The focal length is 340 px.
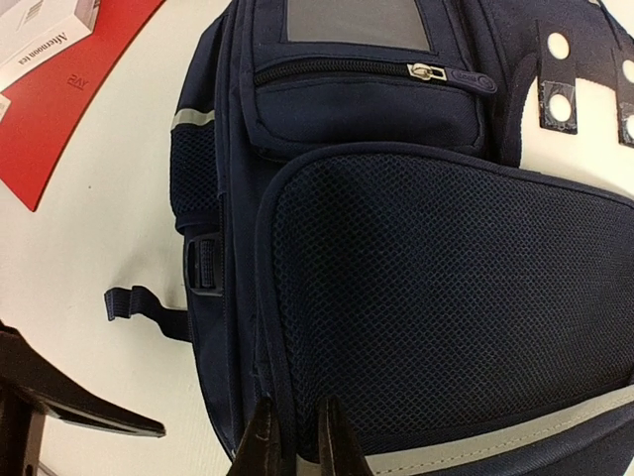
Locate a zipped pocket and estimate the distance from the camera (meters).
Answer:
(367,99), 0.135 meters

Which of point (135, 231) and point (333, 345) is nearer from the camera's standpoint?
point (333, 345)

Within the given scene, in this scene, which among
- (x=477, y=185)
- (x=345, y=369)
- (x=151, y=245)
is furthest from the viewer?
(x=151, y=245)

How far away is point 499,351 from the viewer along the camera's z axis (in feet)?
0.351

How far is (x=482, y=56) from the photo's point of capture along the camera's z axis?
0.507 ft

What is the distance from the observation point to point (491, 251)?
0.380 ft

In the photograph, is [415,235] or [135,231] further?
[135,231]

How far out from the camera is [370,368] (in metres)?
0.094

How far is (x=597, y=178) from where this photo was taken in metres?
0.142

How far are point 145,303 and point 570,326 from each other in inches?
10.64

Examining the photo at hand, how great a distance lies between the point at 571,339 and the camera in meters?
0.117

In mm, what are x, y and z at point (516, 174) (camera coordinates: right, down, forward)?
(88, -27, 125)

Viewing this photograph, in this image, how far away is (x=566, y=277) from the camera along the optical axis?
12.1 cm

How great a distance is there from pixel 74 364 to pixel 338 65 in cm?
33.3

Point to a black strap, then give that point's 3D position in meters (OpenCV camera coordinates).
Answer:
(140,302), at (-0.129, 0.049, 0.235)

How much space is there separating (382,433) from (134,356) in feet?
0.773

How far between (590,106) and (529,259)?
0.117 meters

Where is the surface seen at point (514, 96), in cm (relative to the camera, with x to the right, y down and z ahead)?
(10.5, -7.3, 14.3)

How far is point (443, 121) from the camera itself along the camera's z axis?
14.0 cm
